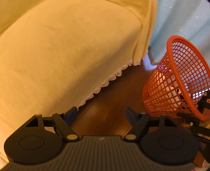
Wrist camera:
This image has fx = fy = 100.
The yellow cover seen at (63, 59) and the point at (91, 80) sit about 0.119 m from each other.
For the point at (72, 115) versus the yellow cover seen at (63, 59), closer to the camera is the point at (72, 115).
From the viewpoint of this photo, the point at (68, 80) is 0.231 m away.
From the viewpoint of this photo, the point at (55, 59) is 0.214 m away.
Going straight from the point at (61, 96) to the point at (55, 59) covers 0.088 m.
